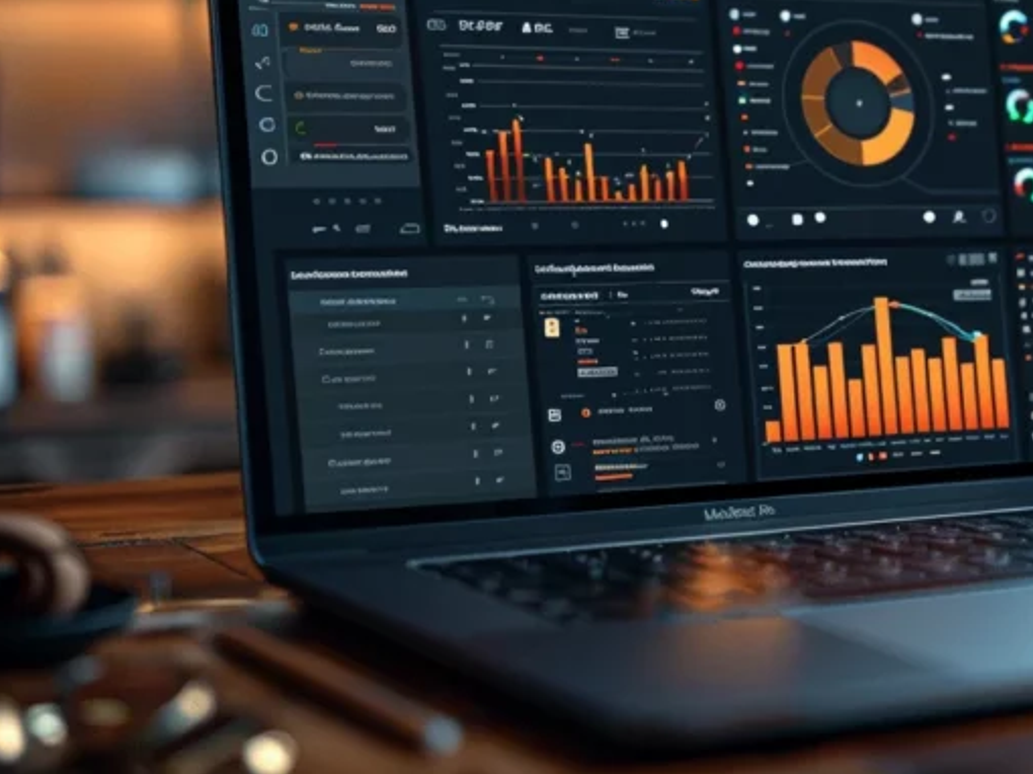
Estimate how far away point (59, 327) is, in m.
3.541
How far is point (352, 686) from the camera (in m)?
0.736
